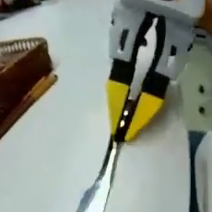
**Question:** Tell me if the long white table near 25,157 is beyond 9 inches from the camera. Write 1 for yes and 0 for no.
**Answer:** 0

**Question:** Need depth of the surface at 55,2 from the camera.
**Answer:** Its depth is about 50.6 inches.

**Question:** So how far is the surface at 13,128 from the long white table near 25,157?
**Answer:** roughly 2.0 inches

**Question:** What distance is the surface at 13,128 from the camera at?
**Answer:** The depth is 8.0 inches.

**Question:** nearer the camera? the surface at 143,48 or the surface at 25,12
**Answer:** Looks like the surface at 143,48.

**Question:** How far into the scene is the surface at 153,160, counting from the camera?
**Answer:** The depth is 6.5 inches.

